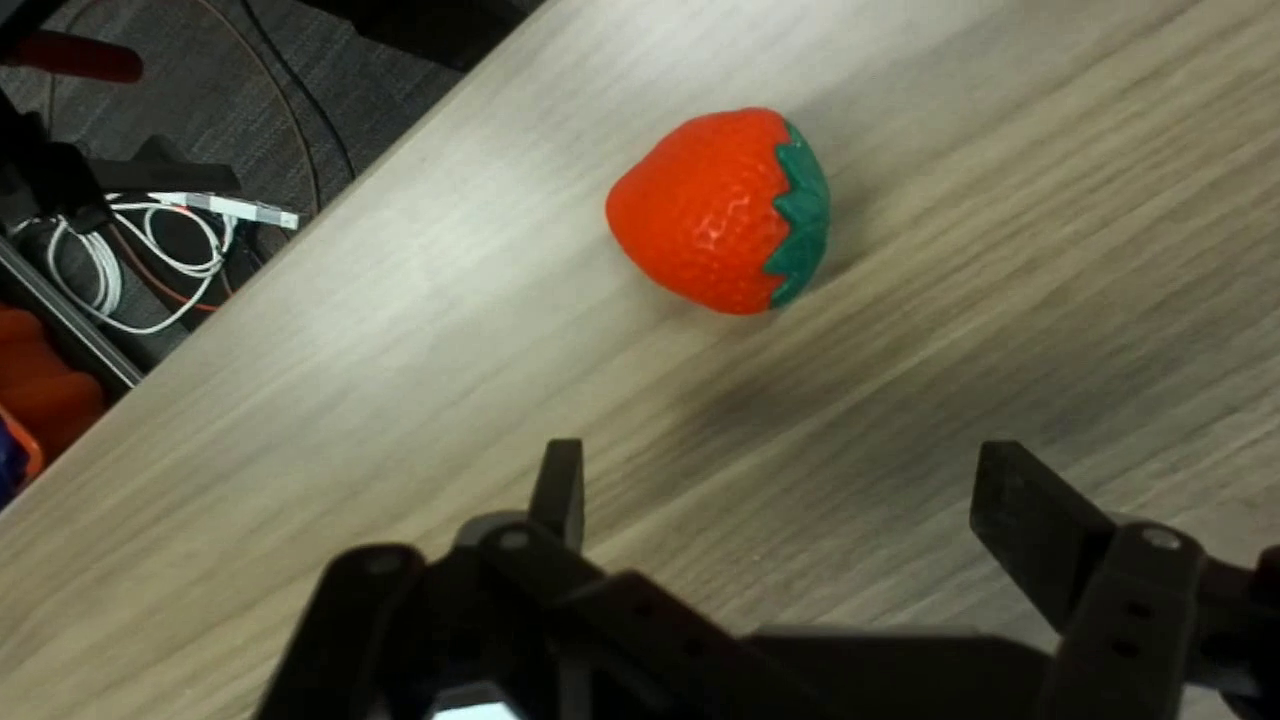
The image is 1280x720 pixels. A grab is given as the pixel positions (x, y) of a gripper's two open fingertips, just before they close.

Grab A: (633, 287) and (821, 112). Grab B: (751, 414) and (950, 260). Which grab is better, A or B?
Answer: A

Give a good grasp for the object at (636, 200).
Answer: [[611, 123], [843, 295]]

